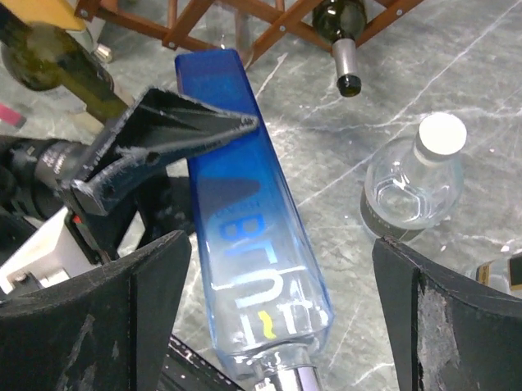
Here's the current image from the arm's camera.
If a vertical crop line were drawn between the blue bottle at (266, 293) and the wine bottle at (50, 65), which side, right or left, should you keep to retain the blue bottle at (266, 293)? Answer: right
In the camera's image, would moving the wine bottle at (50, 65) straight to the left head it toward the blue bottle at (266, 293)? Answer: no
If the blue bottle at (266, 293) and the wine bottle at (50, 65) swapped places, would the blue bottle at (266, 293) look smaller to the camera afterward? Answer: yes
